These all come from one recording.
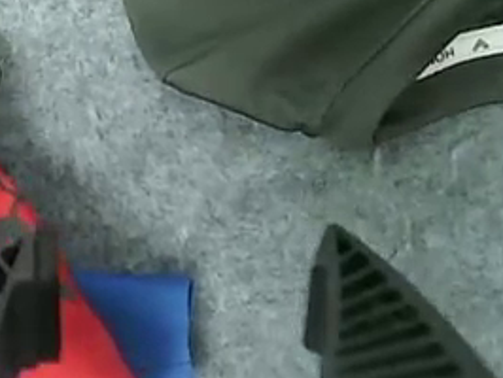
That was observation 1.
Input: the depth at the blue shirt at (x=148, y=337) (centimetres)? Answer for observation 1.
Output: around 28.0 cm
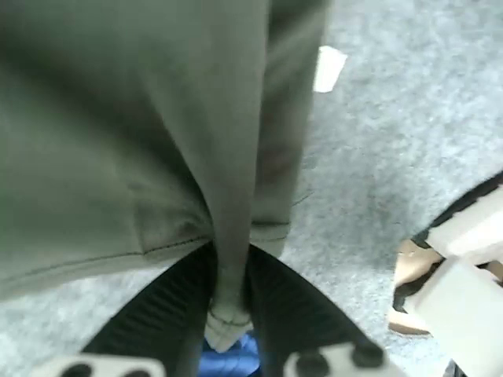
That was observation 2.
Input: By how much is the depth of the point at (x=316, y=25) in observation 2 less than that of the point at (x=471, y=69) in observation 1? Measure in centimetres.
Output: 17.9 cm
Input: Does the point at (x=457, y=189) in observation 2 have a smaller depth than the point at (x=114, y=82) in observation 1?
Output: yep
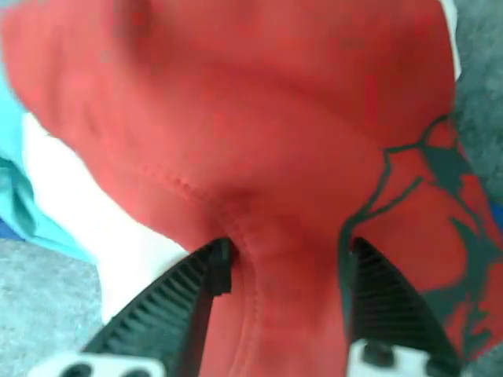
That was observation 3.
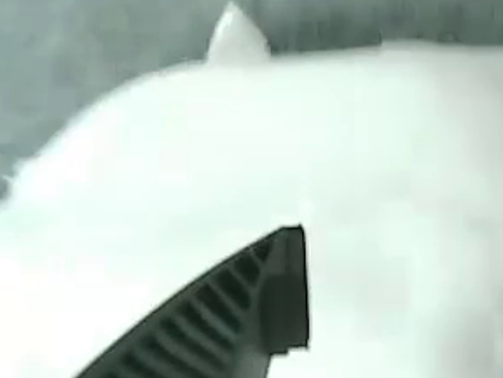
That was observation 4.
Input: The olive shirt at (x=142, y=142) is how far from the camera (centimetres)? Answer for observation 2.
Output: around 12.5 cm
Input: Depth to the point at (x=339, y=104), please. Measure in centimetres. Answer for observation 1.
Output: around 30.0 cm
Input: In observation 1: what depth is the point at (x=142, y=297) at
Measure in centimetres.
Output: around 28.6 cm
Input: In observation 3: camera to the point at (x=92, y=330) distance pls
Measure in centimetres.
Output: around 25.3 cm
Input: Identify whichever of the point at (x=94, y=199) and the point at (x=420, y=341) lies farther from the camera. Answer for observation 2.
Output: the point at (x=420, y=341)
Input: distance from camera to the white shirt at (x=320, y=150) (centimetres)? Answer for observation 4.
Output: around 19.8 cm
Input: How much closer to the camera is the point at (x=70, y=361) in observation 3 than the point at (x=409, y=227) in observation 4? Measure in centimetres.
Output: 11.4 cm
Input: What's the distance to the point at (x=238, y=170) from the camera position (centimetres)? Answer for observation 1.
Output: around 31.1 cm
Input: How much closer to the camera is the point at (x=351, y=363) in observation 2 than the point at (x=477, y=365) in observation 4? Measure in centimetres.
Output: 10.4 cm
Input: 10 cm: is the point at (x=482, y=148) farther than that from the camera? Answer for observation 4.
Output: yep
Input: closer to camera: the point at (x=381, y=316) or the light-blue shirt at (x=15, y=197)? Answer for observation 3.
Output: the point at (x=381, y=316)
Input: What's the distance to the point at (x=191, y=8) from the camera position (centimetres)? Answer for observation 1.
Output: around 31.5 cm
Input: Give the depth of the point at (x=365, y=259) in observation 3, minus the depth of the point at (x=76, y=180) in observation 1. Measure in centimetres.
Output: -19.7 cm
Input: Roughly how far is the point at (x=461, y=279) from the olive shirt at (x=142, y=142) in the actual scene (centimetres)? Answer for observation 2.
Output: around 16.0 cm
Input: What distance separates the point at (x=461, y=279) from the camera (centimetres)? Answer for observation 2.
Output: around 17.3 cm
